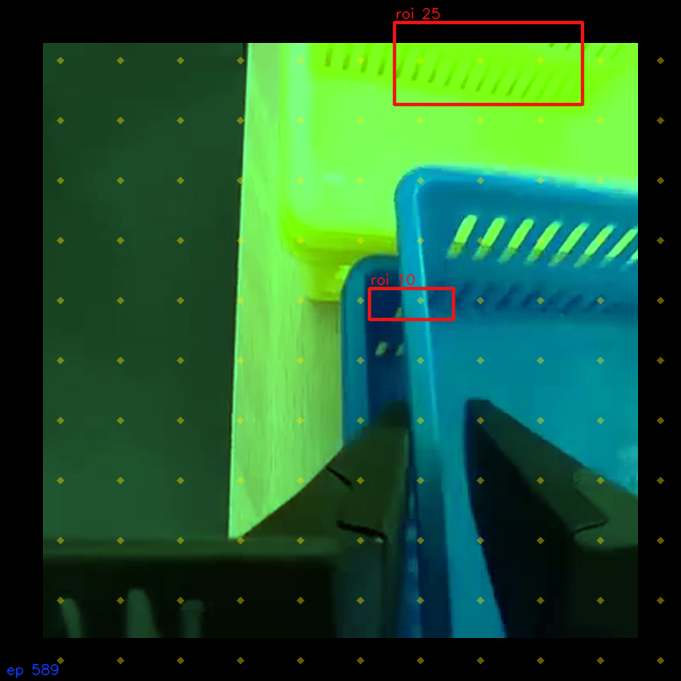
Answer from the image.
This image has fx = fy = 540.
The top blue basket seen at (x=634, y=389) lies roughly 0.090 meters from the fingertips.
